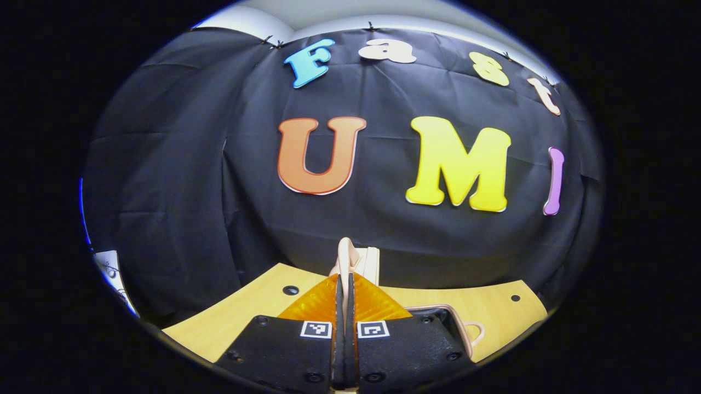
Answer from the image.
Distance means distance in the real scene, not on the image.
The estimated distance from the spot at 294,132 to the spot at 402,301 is 70.2 cm.
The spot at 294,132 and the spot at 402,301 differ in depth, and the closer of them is the spot at 402,301.
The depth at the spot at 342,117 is 47.9 cm.
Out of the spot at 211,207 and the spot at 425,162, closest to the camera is the spot at 425,162.
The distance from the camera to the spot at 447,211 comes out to 42.7 cm.
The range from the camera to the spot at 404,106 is 42.9 cm.
